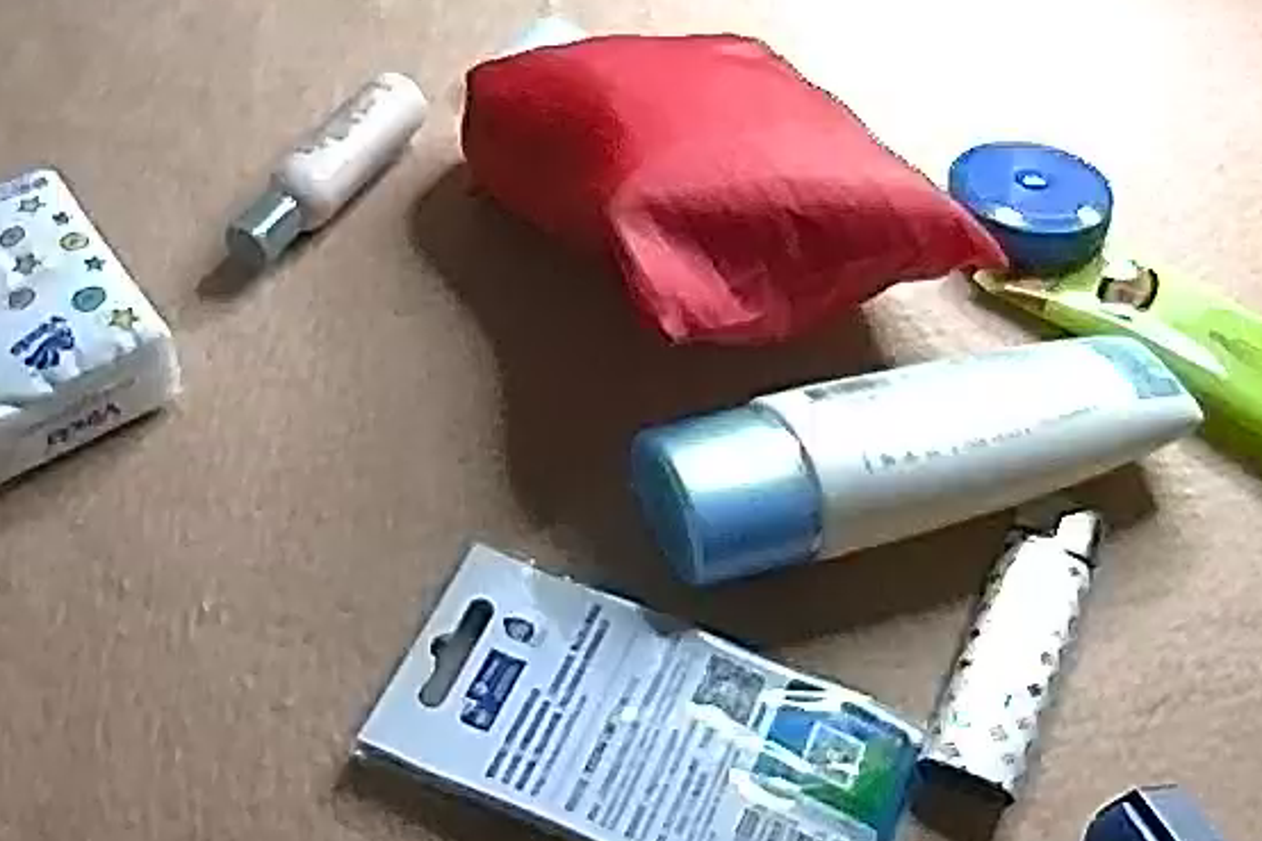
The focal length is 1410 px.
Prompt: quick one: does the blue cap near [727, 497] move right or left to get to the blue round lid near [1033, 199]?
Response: right

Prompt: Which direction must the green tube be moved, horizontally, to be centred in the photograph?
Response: left

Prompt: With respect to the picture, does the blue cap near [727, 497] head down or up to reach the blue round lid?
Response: up

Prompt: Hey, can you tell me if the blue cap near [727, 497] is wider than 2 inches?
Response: no

